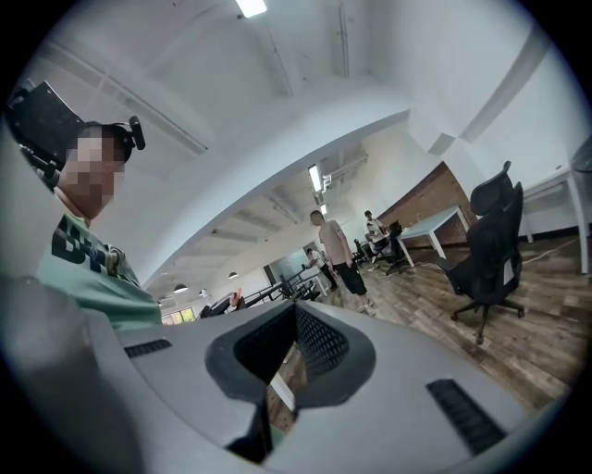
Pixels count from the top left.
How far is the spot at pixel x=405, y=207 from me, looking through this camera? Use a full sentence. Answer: Relative to the camera, the spot at pixel x=405, y=207 sits at a depth of 289 centimeters.
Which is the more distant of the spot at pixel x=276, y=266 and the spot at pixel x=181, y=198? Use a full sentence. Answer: Of the spot at pixel x=276, y=266 and the spot at pixel x=181, y=198, the camera is farther from the spot at pixel x=276, y=266.
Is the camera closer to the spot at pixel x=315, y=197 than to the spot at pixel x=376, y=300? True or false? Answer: False.
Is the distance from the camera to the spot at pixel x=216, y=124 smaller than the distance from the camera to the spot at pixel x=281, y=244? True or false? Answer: True.
